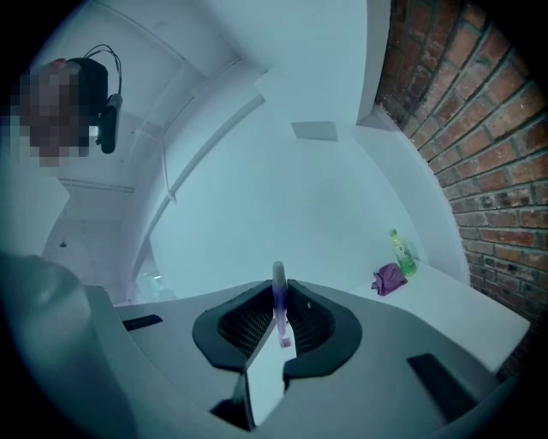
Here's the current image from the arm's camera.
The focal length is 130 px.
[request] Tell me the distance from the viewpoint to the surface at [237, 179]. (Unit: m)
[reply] The camera sees the surface at [237, 179] at a depth of 0.776 metres.
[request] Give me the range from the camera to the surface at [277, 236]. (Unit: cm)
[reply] The camera is separated from the surface at [277, 236] by 67.3 centimetres.
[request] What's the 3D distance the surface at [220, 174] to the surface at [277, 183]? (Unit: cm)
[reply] Going straight from the surface at [220, 174] to the surface at [277, 183] covers 44.2 centimetres.
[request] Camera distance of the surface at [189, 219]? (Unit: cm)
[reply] Along the camera's viewing axis, the surface at [189, 219] is 94.0 centimetres out.
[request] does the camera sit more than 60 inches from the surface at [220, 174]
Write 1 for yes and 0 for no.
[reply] 0
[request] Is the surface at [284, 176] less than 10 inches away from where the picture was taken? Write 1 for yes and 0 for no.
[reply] 0
